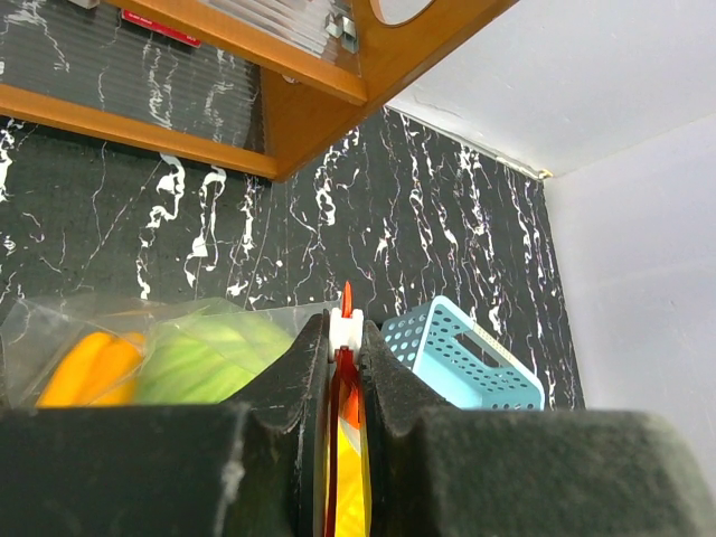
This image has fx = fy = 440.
How far into the scene is the point at (52,160), counting from the camera? Use a full sentence.
In this image, the depth of the point at (52,160) is roughly 327 millimetres.
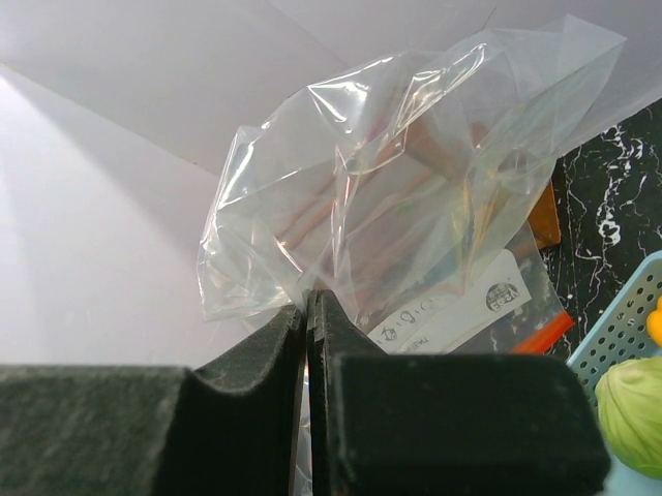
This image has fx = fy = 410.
How far into the scene is the point at (88,166), counting from the camera? Use a full sentence.
In this image, the depth of the point at (88,166) is roughly 785 millimetres.
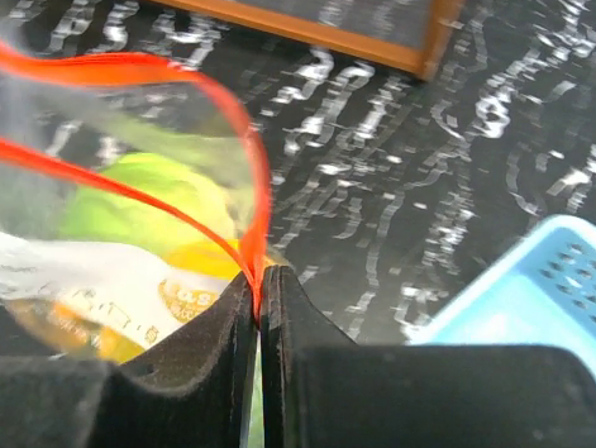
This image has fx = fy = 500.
How far into the scene is the point at (532,194), counting from the camera? Use a full sentence.
In this image, the depth of the point at (532,194) is roughly 410 millimetres.
